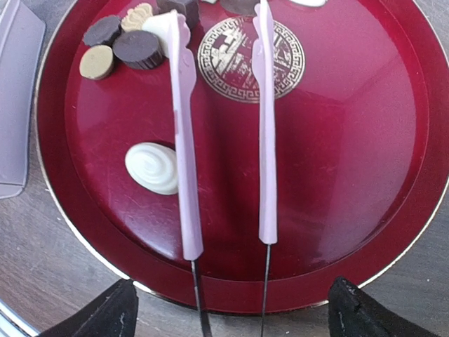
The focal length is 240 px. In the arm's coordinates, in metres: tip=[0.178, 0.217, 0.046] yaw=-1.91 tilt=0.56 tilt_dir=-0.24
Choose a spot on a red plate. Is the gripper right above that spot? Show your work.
Red plate: at (362, 122)
Going straight down, the gripper lands at: (235, 270)
Offset right in the image ≈ 0.084 m
Offset up in the image ≈ 0.087 m
Image right, in the arm's axes = (cos(yaw), sin(yaw)) = (cos(-1.91), sin(-1.91)) = (-0.333, -0.943)
Image up, in the arm's axes = (-sin(yaw), cos(yaw)) = (0.943, -0.333)
Move = offset right · image right + offset up · image up = 0.084 · (-0.333, -0.943) + 0.087 · (0.943, -0.333) = (0.054, -0.108) m
Goal = tip + move = (0.178, 0.217) + (0.054, -0.108) = (0.232, 0.109) m
Distance to move = √(0.054² + (-0.108)²) = 0.121 m
Lined up (within 0.02 m)? 0.121 ≥ 0.02, so no
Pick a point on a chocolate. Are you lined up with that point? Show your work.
Chocolate: at (137, 48)
Going straight down, the gripper lands at: (235, 270)
Offset right in the image ≈ -0.056 m
Offset up in the image ≈ 0.133 m
Image right, in the arm's axes = (cos(yaw), sin(yaw)) = (cos(-1.91), sin(-1.91)) = (-0.333, -0.943)
Image up, in the arm's axes = (-sin(yaw), cos(yaw)) = (0.943, -0.333)
Move = offset right · image right + offset up · image up = -0.056 · (-0.333, -0.943) + 0.133 · (0.943, -0.333) = (0.144, 0.009) m
Goal = tip + move = (0.178, 0.217) + (0.144, 0.009) = (0.322, 0.226) m
Distance to move = √(0.144² + 0.009²) = 0.144 m
Lined up (within 0.02 m)? 0.144 ≥ 0.02, so no
